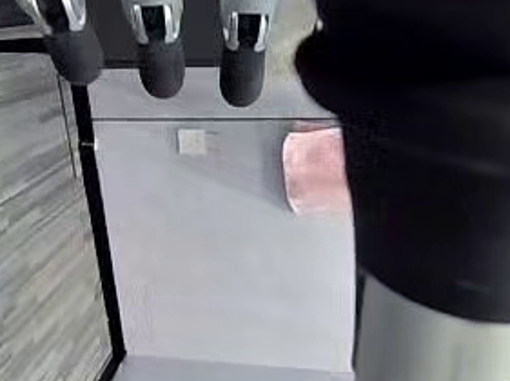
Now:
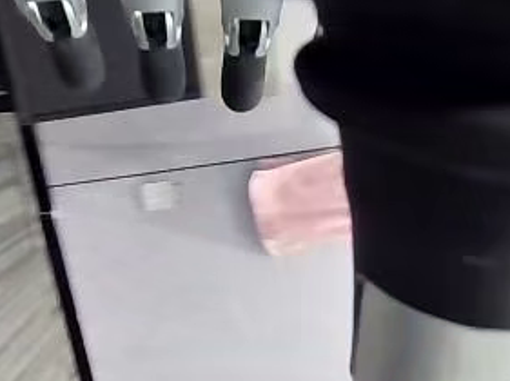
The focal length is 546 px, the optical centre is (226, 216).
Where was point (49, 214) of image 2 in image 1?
[90, 145]
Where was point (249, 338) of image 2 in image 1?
[264, 280]
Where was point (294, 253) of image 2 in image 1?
[318, 214]
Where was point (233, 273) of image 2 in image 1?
[256, 219]
